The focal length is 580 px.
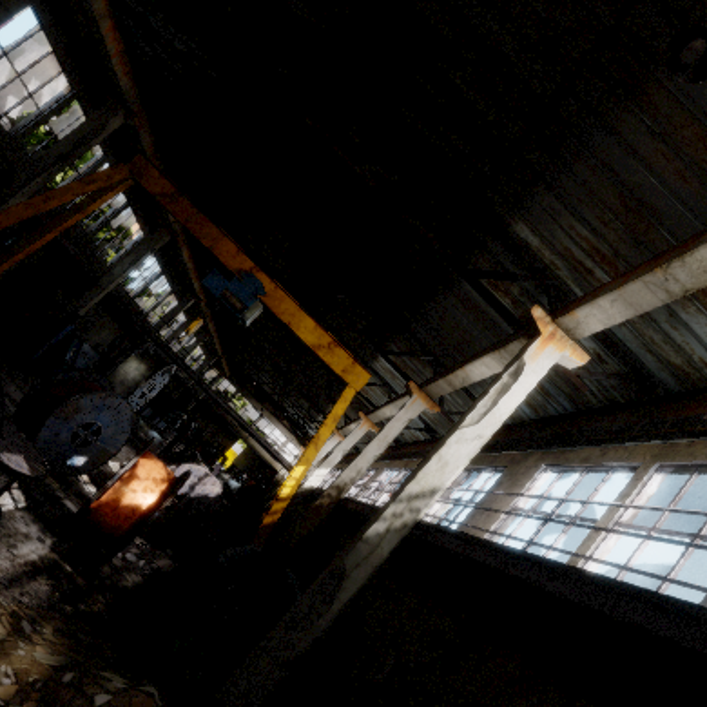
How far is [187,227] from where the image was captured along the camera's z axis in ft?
55.8

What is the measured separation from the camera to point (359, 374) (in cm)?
1692

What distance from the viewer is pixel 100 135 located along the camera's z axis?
17400 mm

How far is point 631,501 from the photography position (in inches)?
380

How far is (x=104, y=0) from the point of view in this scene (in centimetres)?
1396

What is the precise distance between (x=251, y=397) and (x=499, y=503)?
5525 centimetres

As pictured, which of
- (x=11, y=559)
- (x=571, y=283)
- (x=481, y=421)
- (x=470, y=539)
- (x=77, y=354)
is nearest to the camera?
(x=470, y=539)

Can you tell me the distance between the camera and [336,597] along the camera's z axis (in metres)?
8.03

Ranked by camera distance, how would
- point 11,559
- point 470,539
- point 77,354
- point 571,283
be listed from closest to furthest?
point 470,539, point 11,559, point 571,283, point 77,354

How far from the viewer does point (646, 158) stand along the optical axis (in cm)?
817

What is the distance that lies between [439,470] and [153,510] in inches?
180

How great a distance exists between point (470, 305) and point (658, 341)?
5.24 meters

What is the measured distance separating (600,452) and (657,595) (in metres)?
9.00

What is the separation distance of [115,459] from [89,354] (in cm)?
580

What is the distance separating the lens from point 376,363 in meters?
25.4

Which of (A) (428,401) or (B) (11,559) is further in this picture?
(A) (428,401)

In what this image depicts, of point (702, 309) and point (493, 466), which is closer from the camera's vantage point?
point (702, 309)

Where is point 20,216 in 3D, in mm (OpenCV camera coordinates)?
(-8720, -3566, 15508)

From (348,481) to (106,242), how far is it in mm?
35185

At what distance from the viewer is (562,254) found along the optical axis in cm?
1094

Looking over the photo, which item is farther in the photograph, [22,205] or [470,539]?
[22,205]

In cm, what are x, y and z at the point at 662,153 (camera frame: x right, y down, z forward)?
(419, -269, 793)

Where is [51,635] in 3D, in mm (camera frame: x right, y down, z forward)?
(-3403, 3199, 6451)
